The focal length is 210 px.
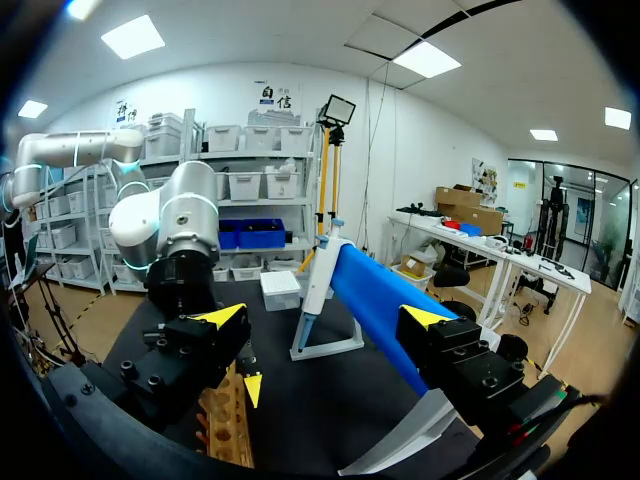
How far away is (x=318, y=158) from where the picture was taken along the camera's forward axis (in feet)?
5.772

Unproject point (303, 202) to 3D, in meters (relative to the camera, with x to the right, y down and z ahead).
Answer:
(-0.185, -0.278, 1.845)

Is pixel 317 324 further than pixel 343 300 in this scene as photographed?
Yes

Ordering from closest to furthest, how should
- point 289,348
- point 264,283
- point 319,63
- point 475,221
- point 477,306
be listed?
1. point 289,348
2. point 264,283
3. point 477,306
4. point 319,63
5. point 475,221

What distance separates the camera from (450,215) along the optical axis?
2837 mm

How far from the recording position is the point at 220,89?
5.813 ft

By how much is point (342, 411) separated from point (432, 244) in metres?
3.120

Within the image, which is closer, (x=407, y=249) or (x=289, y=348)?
(x=289, y=348)

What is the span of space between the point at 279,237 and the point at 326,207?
0.842 meters

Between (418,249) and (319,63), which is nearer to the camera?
(319,63)

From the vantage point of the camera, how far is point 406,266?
2.106 metres

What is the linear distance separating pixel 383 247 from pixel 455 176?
191.9 cm

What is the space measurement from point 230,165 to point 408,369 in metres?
2.243

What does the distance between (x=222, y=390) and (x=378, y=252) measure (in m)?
2.851

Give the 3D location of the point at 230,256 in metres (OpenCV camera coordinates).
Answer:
(-0.958, 0.230, 1.998)

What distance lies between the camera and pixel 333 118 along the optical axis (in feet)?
5.022

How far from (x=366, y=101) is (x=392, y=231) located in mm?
1774

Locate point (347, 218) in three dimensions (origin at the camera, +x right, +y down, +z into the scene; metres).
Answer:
(0.286, -0.193, 2.611)

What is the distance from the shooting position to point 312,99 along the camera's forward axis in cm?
213.6

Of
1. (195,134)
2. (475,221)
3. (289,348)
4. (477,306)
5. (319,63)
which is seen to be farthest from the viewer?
(475,221)

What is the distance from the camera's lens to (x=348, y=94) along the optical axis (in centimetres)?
224.3

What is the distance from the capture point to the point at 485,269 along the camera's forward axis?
2.669m

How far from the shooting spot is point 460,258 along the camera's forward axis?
2.670 metres
